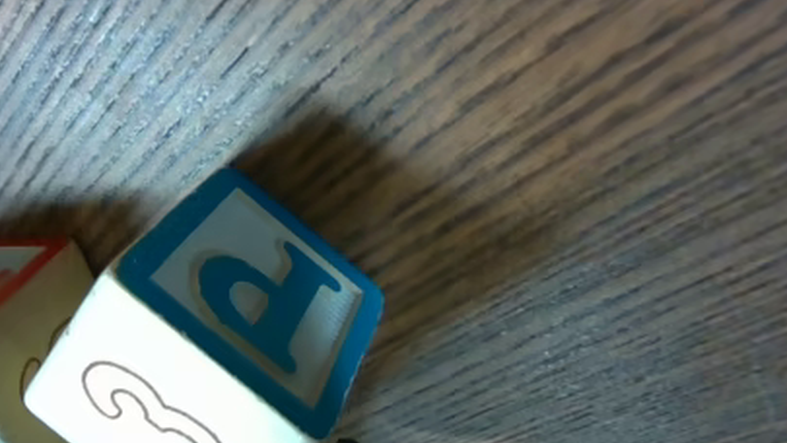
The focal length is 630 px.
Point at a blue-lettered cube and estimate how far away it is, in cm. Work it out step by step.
Position in the image: (195, 381)
Opposite edges: (107, 269), (318, 440)
Size in the image = sqrt((318 - 107)^2 + (440 - 269)^2) = 272 px
True size ≈ 3.0 cm
Depth = focal length * true size / size in the image = 630 * 3.0 / 272 = 6.9 cm
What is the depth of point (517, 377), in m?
0.092
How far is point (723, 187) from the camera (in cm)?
7.0
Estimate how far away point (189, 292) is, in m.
0.073
